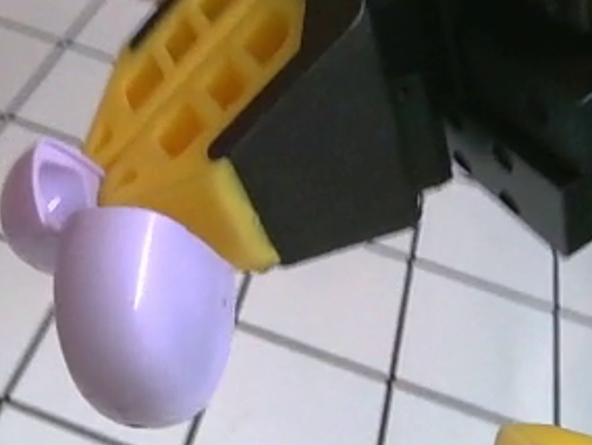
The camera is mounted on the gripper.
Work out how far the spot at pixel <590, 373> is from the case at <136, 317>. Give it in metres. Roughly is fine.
0.48 m
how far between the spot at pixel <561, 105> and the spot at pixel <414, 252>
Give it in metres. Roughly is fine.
0.43 m
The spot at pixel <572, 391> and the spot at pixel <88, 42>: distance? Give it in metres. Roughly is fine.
0.43 m
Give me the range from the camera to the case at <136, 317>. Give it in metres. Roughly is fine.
0.13 m
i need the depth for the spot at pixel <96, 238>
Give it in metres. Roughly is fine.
0.13 m
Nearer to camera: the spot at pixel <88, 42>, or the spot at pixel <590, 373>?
the spot at pixel <590, 373>
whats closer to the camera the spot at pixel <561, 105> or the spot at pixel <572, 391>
the spot at pixel <561, 105>
